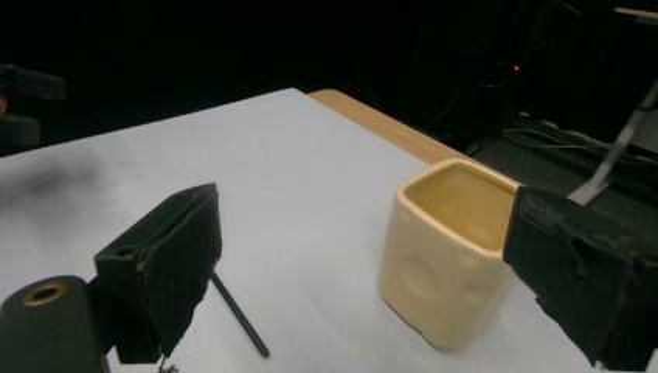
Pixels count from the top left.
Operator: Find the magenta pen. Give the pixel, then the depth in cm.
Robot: No magenta pen in view, so I can't say.
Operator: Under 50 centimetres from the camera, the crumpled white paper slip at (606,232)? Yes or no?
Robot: I'd need a view that shows the crumpled white paper slip, and this one doesn't.
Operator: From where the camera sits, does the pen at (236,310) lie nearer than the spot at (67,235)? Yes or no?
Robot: yes
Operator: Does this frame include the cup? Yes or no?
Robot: yes
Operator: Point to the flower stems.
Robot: The camera can't see the flower stems from here.
